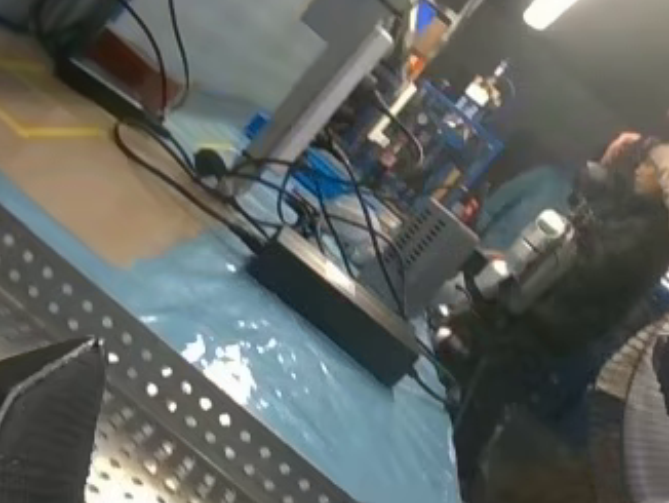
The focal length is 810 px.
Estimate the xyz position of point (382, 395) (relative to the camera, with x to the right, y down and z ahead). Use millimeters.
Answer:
(45, 140, 773)

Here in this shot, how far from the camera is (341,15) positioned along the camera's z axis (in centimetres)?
100.7

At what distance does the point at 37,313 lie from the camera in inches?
17.12

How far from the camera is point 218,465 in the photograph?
43.8 centimetres

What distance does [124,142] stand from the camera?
0.875 metres

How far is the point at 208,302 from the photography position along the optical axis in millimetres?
644

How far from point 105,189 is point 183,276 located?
0.384ft

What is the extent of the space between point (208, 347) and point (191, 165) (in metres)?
0.501

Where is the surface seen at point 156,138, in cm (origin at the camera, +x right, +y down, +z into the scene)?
(-22.0, -13.9, 99.1)

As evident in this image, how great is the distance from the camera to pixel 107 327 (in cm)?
44.6

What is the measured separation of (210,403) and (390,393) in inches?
14.79

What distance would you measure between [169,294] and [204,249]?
166 mm

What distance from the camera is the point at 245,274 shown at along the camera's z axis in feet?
2.594

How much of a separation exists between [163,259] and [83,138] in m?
0.211

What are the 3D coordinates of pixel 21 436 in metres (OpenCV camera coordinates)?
(-0.031, 0.018, 0.076)

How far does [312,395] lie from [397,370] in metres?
0.210

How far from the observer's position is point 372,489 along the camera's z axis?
1.788 feet

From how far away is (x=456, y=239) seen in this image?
3.954 feet
